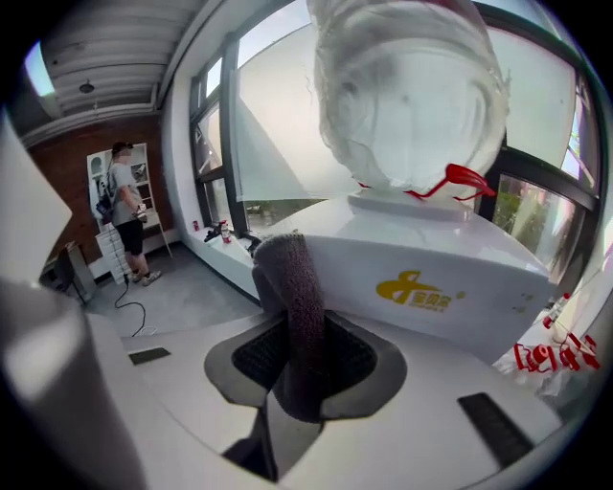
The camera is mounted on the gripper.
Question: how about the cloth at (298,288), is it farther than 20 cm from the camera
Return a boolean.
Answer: False

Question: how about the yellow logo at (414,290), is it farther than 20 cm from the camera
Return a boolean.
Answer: False

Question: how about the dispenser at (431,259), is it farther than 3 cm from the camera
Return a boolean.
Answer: True

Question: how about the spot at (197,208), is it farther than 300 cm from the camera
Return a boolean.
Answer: False

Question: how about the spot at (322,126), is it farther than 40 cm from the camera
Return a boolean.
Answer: False

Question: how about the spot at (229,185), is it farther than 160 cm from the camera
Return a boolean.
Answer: False

